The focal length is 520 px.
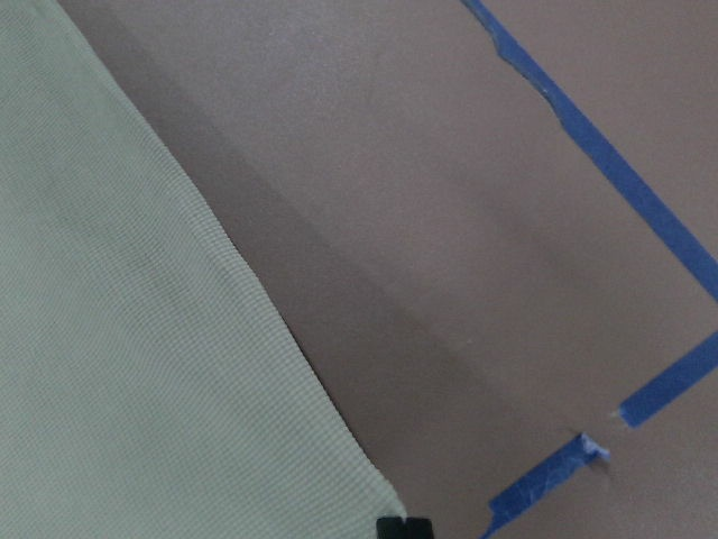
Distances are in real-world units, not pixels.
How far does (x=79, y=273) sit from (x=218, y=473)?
0.340 feet

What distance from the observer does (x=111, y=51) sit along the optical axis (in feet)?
0.797

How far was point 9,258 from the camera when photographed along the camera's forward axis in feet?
0.750

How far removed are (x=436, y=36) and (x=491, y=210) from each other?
0.262 feet

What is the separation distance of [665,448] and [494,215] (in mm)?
107

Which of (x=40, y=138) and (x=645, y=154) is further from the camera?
(x=40, y=138)

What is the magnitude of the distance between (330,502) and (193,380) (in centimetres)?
7.2

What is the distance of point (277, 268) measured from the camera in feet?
0.716

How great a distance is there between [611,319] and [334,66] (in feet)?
0.508

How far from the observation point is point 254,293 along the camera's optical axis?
0.663ft

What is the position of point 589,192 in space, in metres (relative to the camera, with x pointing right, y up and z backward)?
(0.091, 0.030, -0.206)

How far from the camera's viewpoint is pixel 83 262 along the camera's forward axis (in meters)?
0.221

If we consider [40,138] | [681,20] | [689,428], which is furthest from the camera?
[40,138]

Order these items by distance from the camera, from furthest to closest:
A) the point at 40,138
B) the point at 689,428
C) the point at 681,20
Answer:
the point at 40,138 > the point at 681,20 > the point at 689,428

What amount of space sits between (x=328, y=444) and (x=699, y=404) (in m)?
0.137

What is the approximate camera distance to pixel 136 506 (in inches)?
7.98

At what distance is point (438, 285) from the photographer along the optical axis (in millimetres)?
208

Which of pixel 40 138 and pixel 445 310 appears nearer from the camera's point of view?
pixel 445 310

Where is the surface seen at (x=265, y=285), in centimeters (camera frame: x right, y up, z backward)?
(-4.0, -0.8, -21.8)

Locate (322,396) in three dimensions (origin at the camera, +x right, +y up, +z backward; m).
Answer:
(-0.013, -0.046, -0.184)

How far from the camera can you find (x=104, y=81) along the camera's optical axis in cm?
23.9

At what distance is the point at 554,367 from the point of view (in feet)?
0.651
